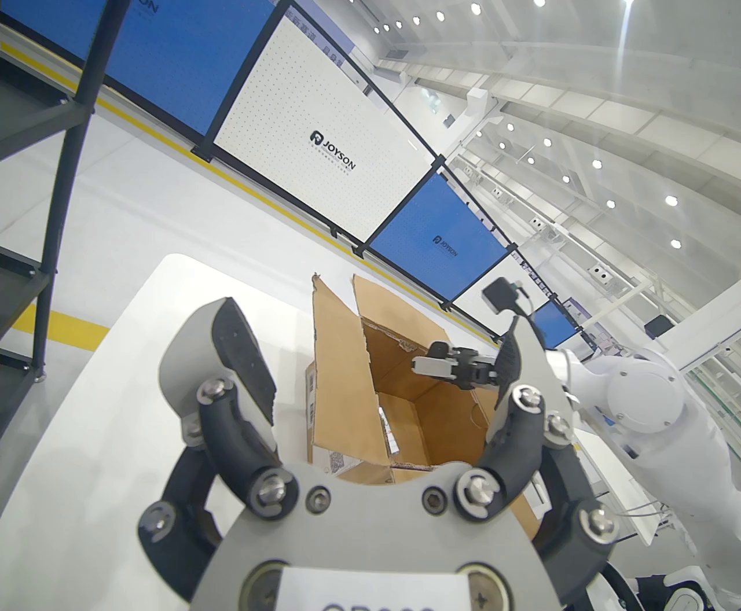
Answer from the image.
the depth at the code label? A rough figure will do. 0.4 m
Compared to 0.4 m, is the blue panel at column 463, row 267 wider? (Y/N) Y
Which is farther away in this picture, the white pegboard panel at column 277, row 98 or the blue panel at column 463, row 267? the blue panel
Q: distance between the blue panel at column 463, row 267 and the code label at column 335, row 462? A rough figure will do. 3.0 m
